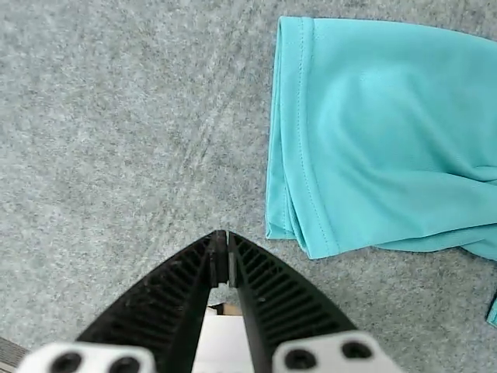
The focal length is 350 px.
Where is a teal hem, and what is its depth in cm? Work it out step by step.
Pixel: (295, 187)
Endpoints: (278, 28), (304, 249)
Size in pixels = √((304 − 278)² + (249 − 28)²) = 223 px
Actual size ≈ 13.9 cm
Depth = focal length × actual size ÷ size in pixels = 350 × 13.9 ÷ 223 = 21.8 cm
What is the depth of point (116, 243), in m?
0.247
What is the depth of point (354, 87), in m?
0.218
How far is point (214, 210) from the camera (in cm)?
24.0
